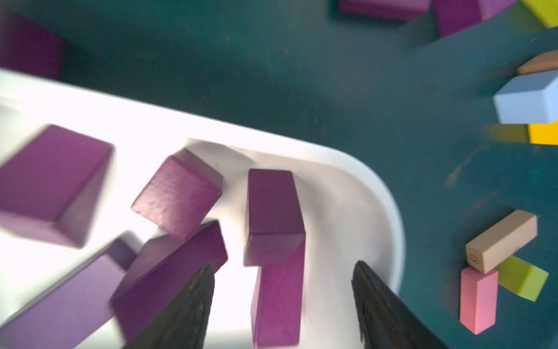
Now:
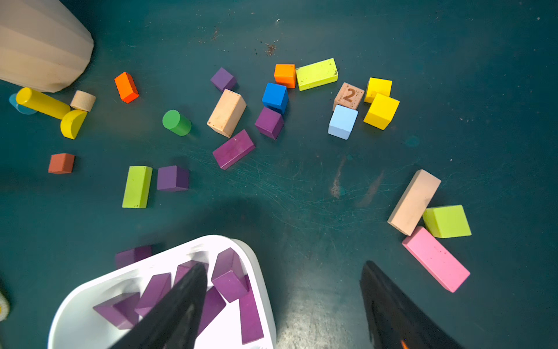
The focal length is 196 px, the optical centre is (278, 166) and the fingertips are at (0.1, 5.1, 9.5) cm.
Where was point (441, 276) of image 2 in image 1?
[478, 319]
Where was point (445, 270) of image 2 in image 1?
[484, 315]
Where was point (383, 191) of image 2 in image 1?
[483, 211]
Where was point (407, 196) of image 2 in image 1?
[509, 234]
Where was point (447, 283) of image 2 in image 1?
[477, 325]
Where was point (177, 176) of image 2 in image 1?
out of view
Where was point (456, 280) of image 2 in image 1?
[483, 325]
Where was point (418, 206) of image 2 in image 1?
[508, 250]
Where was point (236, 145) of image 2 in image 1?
out of view
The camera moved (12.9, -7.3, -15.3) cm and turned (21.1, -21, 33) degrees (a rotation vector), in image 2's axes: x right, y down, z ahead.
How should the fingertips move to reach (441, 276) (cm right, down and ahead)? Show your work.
In image 1: (478, 319)
Lens distortion: small
Without the rotation = (478, 319) rotated by (-21.1, 21, -33) degrees = (1315, 325)
Parallax in x = 1315 - 441 = 874 px
Pixels from centre = 1315 - 278 = 1037 px
Depth = (focal length × move right - pixels from centre × move ahead) / parallax = (196 × 12.9 - 1037 × (-15.3)) / 874 = (2528.4 - (-15866.1)) / 874 = 18394.5 / 874 = 21.0 cm
Right of the camera ≈ 17.5 cm
Down from the camera ≈ 11.0 cm
Offset = (right, down, depth) - fingertips = (17.5, 11.0, 21.0) - (0.1, 5.1, 9.5) = (17.4, 5.9, 11.5) cm
Between the fingers? no
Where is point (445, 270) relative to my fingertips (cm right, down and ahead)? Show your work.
In image 1: (484, 315)
Lens distortion: small
Without the rotation = (484, 315) rotated by (-21.1, 21, -33) degrees = (1318, 302)
Parallax in x = 1318 - 445 = 873 px
Pixels from centre = 1318 - 278 = 1040 px
Depth = (focal length × move right - pixels from centre × move ahead) / parallax = (196 × 12.9 - 1040 × (-15.3)) / 873 = (2528.4 - (-15912)) / 873 = 18440.4 / 873 = 21.1 cm
Right of the camera ≈ 18.0 cm
Down from the camera ≈ 10.5 cm
Offset = (right, down, depth) - fingertips = (18.0, 10.5, 21.1) - (0.1, 5.1, 9.5) = (17.9, 5.4, 11.6) cm
Between the fingers? no
